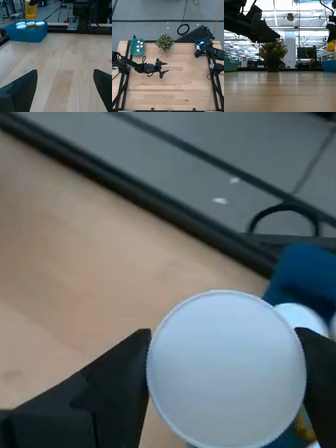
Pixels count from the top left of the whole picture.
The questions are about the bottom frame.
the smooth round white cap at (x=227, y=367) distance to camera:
0.09 meters
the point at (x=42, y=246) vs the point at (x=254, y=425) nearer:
the point at (x=254, y=425)
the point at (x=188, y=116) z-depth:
1.91 meters
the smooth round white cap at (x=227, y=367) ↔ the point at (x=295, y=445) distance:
0.20 meters
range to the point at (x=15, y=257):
0.31 meters
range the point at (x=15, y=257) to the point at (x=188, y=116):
1.85 meters
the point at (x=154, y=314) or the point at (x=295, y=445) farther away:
the point at (x=154, y=314)
